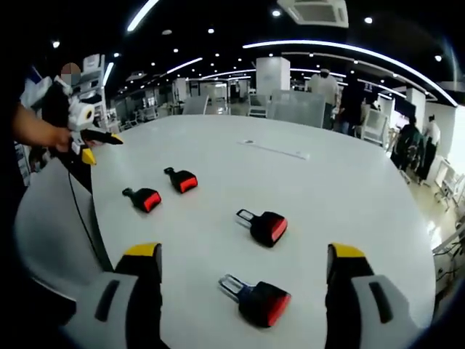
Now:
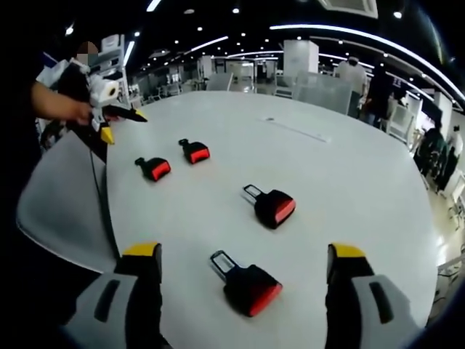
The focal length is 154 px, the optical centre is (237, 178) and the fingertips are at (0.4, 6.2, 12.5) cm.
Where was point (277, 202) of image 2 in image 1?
[271, 222]
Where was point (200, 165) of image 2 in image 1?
[190, 193]
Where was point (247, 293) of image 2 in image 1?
[260, 307]
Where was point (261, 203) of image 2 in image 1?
[256, 225]
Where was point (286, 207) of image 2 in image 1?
[280, 226]
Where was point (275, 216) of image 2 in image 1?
[271, 235]
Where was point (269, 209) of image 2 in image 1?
[265, 230]
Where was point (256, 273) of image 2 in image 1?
[264, 288]
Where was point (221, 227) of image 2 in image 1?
[222, 252]
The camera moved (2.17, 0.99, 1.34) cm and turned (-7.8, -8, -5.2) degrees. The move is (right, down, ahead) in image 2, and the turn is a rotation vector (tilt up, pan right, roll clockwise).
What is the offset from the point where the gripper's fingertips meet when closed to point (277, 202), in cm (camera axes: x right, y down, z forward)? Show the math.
Match in image 1: (271, 222)
Lens distortion: small
With the camera's turn undone = (271, 222) rotated by (7.8, 8, 5.2) degrees = (290, 205)
Shift in x = 290 - 277 = 13 px
Pixels from centre = 290 - 237 = 53 px
Depth = (focal length · move right - pixels from centre · move ahead) / shift = (154 · 2.17 - 53 · 1.34) / 13 = (334.18 - 71.02) / 13 = 263.16 / 13 = 20.2 cm
Right of the camera ≈ 5.5 cm
Down from the camera ≈ 3.3 cm
From the fingertips = (right, down, depth) - fingertips = (5.5, 3.3, 20.2) - (0.4, 6.2, 12.5) = (5.1, -2.9, 7.7) cm
Is that point where the fingertips would close? no
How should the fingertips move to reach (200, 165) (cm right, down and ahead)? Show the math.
Match in image 1: (190, 193)
Lens distortion: too large to triangulate
Estimated depth ≈ 33.7 cm
Right of the camera = (x - centre x) · depth / focal length = (200 - 237) · 33.7 / 154 = -8.1 cm
Down from the camera = (y - centre y) · depth / focal length = (165 - 178) · 33.7 / 154 = -2.8 cm
From the fingertips = (right, down, depth) - fingertips = (-8.1, -2.8, 33.7) - (0.4, 6.2, 12.5) = (-8.5, -9.0, 21.2) cm
Is that point where the fingertips would close? no
